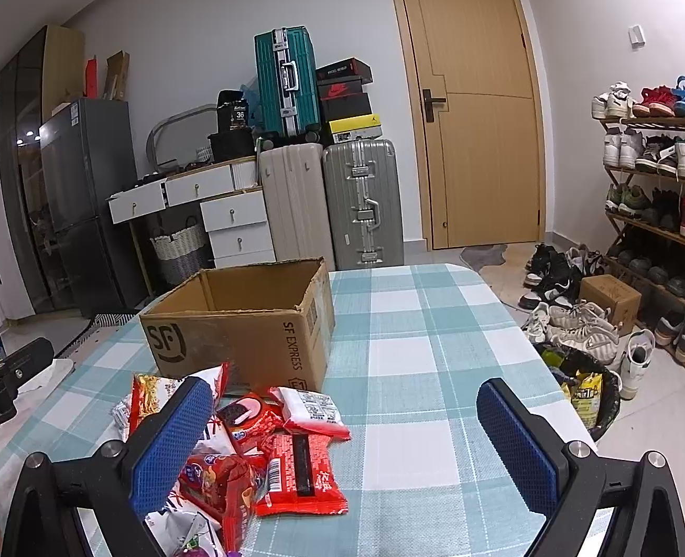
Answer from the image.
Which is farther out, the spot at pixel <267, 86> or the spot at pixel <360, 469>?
The spot at pixel <267, 86>
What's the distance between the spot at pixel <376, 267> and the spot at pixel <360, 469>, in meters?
1.56 m
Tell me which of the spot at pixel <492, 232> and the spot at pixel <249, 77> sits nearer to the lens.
The spot at pixel <249, 77>
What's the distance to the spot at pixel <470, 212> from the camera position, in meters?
2.19 m
